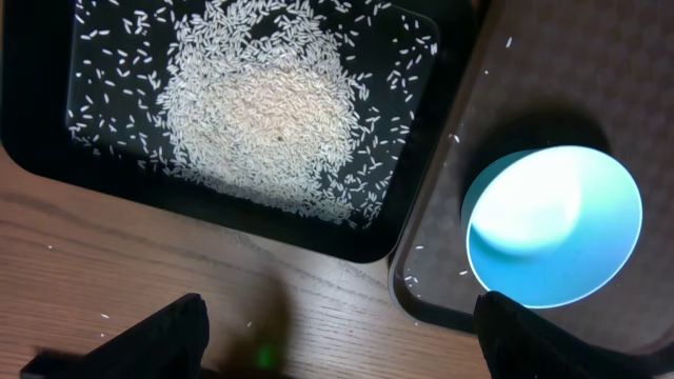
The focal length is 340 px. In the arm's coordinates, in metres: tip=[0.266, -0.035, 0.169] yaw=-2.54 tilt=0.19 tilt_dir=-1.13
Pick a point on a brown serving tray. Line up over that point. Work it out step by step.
Brown serving tray: at (581, 72)
Spot straight below the gripper: (331, 173)
Offset right in the picture ~ 0.183 m
Offset up in the picture ~ 0.077 m
Picture right, in the arm's axes = (cos(yaw), sin(yaw)) = (cos(-2.54), sin(-2.54)) = (-0.824, -0.566)
Picture up, in the arm's axes = (-sin(yaw), cos(yaw)) = (0.566, -0.824)
Move = offset right * picture right + offset up * picture up = 0.183 * (-0.824, -0.566) + 0.077 * (0.566, -0.824) = (-0.107, -0.167) m
Goal = tip + move = (0.266, -0.035) + (-0.107, -0.167) = (0.159, -0.202) m
Length of the move = sqrt((-0.107)**2 + (-0.167)**2) = 0.198 m
Already lined up (within 0.02 m)? 0.198 >= 0.02, so no
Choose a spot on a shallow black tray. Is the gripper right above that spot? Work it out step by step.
Shallow black tray: at (40, 148)
Spot straight below the gripper: (331, 173)
Offset right in the picture ~ -0.208 m
Offset up in the picture ~ 0.020 m
Picture right, in the arm's axes = (cos(yaw), sin(yaw)) = (cos(-2.54), sin(-2.54)) = (-0.824, -0.566)
Picture up, in the arm's axes = (-sin(yaw), cos(yaw)) = (0.566, -0.824)
Move = offset right * picture right + offset up * picture up = -0.208 * (-0.824, -0.566) + 0.020 * (0.566, -0.824) = (0.183, 0.101) m
Goal = tip + move = (0.266, -0.035) + (0.183, 0.101) = (0.449, 0.066) m
Length of the move = sqrt(0.183**2 + 0.101**2) = 0.209 m
Lined up (within 0.02 m)? 0.209 >= 0.02, so no
